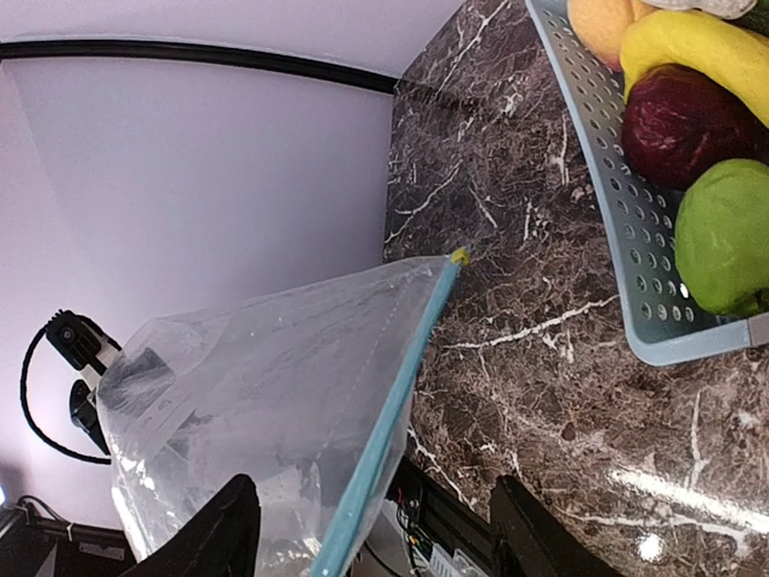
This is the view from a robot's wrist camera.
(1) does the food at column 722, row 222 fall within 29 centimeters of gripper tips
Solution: Yes
